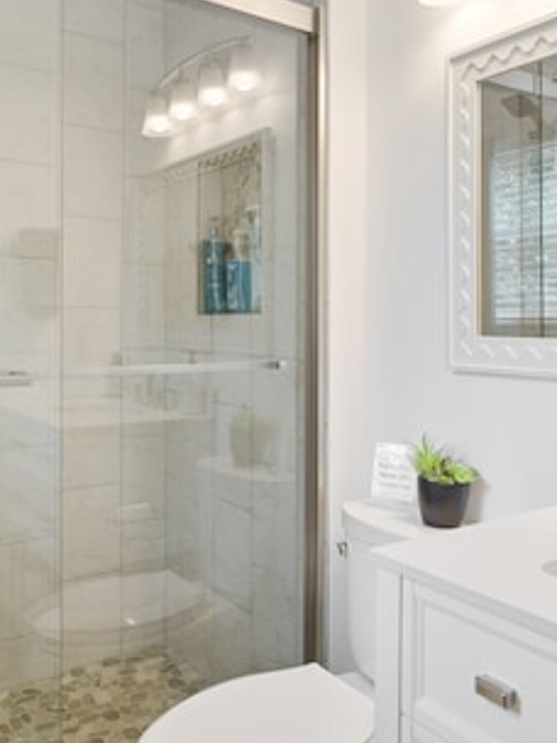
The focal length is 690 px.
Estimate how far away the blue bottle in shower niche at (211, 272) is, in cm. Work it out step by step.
Endpoints: (212, 217), (212, 315)
Physical size ≈ 25.9 cm
Size in pixels = 315 - 217 = 98 px
Distance from the camera = focal length × physical size / size in pixels = 690 × 25.9 / 98 = 182.4 cm
